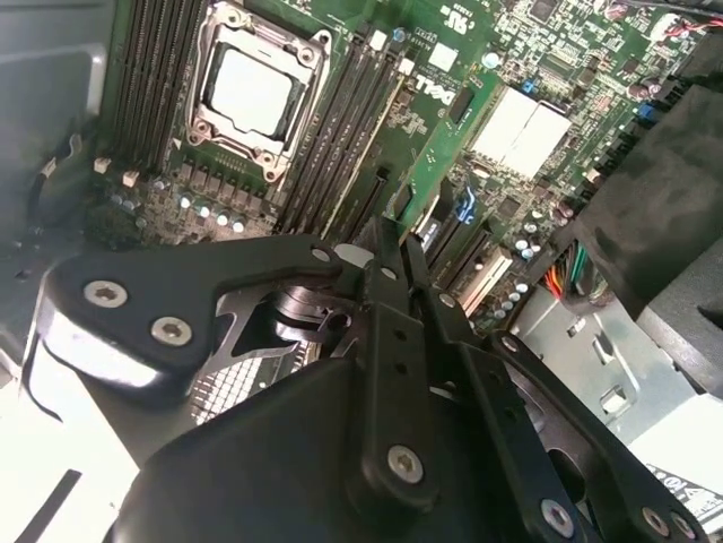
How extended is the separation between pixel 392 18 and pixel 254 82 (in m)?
0.089

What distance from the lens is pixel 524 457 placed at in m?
0.076

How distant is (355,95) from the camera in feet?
0.898

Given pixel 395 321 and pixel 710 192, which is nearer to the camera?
pixel 395 321

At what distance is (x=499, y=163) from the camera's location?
0.286 meters

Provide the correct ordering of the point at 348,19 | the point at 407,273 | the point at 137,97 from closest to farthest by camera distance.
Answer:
the point at 407,273
the point at 348,19
the point at 137,97

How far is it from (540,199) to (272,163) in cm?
18.1

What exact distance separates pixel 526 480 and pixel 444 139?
123mm

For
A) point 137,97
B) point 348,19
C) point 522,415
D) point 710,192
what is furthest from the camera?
point 137,97

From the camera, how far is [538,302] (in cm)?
32.4

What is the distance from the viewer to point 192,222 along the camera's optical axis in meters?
0.335

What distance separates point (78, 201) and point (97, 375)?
0.303 metres

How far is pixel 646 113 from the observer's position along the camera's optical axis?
0.843ft

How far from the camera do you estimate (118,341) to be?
6.8cm

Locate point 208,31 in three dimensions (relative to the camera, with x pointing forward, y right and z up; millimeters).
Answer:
(262, -89, 140)

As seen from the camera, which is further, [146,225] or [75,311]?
[146,225]

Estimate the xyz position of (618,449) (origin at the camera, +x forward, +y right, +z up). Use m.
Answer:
(0.096, 0.056, -0.039)

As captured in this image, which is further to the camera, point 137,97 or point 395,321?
point 137,97

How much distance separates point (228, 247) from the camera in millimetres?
101

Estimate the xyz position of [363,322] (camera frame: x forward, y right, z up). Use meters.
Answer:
(0.100, 0.001, -0.012)

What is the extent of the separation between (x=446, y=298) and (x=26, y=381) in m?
0.102

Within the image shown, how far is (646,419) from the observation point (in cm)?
20.3

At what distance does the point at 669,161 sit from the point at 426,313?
0.180 m
